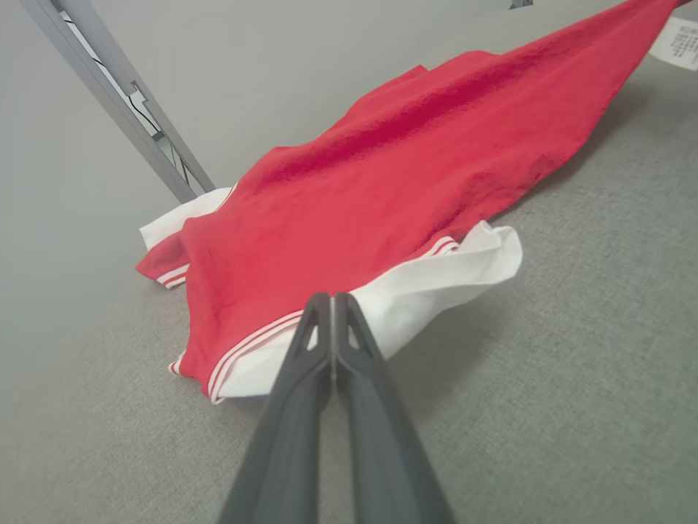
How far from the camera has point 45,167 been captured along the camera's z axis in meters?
0.490

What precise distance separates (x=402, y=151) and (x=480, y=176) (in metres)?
0.090

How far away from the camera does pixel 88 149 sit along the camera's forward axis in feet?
1.689

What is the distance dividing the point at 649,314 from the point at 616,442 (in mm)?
63

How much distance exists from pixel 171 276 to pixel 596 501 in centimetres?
31.4

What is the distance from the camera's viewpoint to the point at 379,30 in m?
0.732

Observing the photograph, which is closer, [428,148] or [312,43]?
[428,148]

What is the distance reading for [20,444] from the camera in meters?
0.235

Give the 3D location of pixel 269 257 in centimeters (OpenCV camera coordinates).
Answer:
(-5.7, -0.3, 25.4)

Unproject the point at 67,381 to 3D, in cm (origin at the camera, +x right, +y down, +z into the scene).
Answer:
(-22.5, 9.5, 26.7)

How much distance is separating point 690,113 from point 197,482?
1.220 feet

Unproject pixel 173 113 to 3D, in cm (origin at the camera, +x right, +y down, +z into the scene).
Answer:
(-28.6, -24.3, 57.6)

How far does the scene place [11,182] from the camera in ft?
1.546

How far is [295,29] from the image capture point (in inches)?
25.13

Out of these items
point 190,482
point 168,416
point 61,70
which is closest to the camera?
point 190,482

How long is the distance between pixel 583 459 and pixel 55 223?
0.671 metres

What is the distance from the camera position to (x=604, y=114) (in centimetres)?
25.9

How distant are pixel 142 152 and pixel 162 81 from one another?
114 mm

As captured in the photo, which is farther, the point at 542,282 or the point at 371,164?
the point at 371,164

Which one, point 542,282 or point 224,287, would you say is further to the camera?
point 224,287

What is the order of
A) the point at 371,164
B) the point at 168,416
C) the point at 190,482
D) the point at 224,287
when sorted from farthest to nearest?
the point at 371,164
the point at 224,287
the point at 168,416
the point at 190,482

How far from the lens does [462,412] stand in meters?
0.152

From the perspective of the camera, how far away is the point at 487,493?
13.0 centimetres
